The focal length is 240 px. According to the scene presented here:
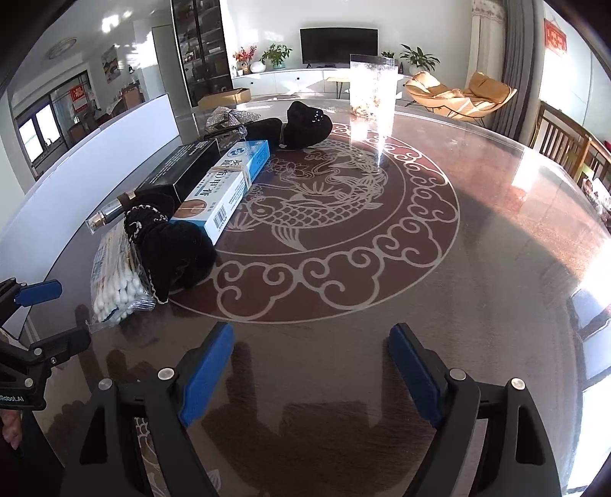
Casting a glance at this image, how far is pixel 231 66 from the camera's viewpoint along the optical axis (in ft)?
7.04

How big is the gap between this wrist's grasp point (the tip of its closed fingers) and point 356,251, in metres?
0.06

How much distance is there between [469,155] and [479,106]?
166.7 centimetres

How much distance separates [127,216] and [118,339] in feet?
0.30

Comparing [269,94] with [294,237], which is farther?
[269,94]

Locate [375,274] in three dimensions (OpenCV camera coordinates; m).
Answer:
(0.043, 0.008, 0.148)

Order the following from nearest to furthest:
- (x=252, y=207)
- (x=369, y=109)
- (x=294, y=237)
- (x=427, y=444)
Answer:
1. (x=427, y=444)
2. (x=294, y=237)
3. (x=252, y=207)
4. (x=369, y=109)

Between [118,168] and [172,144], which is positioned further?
[172,144]

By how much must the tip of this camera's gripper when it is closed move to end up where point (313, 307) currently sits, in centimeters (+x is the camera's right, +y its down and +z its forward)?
(0.1, -1.0, 0.7)

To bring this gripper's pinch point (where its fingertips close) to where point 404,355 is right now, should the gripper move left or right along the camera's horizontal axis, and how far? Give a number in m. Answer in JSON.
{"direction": "right", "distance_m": 0.041}

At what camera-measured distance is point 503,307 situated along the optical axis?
122 millimetres

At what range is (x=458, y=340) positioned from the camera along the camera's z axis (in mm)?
114

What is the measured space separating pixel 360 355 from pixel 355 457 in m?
0.06

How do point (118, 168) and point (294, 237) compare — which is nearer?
point (294, 237)

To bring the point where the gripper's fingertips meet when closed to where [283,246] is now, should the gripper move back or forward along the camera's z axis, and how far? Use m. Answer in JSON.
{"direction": "forward", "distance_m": 0.038}

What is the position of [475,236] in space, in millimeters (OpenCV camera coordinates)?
(142, -22, 165)

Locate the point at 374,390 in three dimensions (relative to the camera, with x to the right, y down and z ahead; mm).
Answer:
(33, 65, 104)

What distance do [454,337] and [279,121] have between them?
0.29m

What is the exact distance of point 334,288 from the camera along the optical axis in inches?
5.65

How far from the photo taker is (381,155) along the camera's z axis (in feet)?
0.82

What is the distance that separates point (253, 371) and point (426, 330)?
10.0 centimetres

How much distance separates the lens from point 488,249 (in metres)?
0.15

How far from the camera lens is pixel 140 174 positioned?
287 mm

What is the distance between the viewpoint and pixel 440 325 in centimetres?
12.2

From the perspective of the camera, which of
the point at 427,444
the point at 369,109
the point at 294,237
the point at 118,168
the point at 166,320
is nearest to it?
the point at 427,444

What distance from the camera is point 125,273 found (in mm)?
127

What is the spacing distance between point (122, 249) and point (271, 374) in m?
0.15
